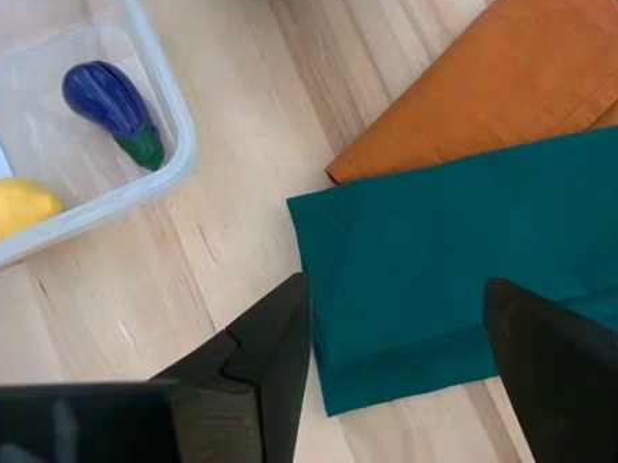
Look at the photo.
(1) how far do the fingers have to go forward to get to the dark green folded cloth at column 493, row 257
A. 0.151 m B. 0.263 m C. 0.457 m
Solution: A
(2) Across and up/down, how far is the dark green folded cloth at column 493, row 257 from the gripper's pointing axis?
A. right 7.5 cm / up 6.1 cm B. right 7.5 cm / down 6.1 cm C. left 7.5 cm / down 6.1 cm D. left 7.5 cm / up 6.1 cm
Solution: B
